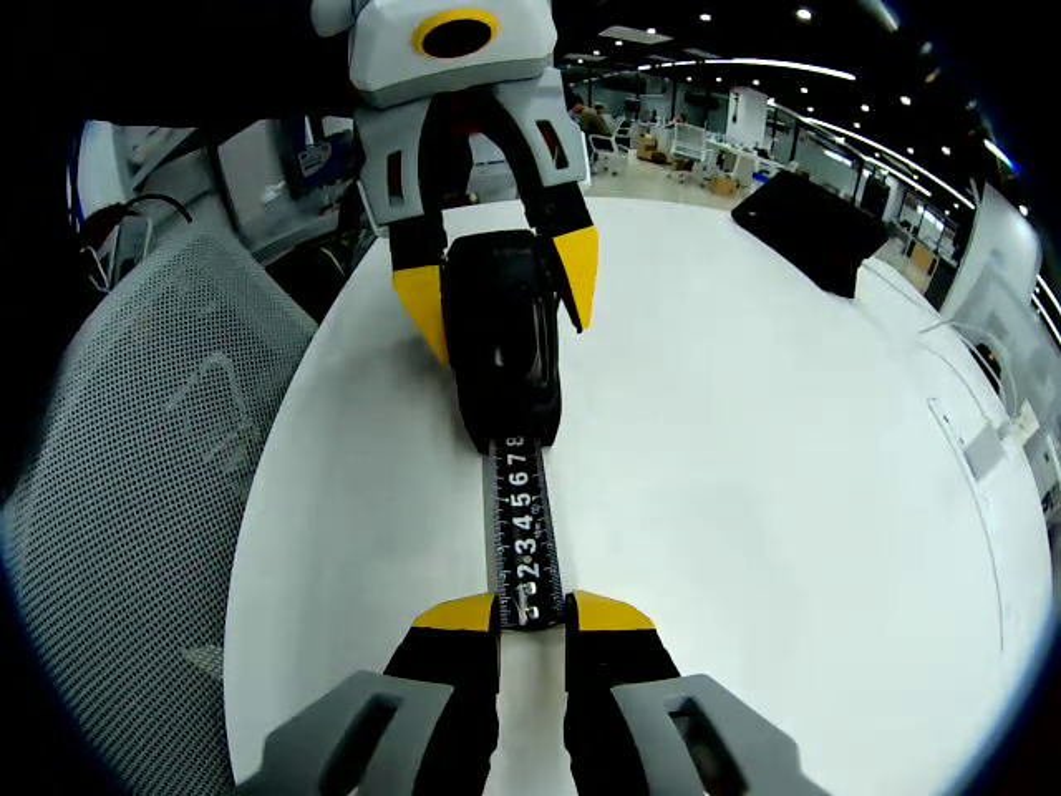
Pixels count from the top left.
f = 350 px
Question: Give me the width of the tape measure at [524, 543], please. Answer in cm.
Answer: 2.4 cm

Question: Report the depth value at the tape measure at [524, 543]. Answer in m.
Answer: 0.130 m

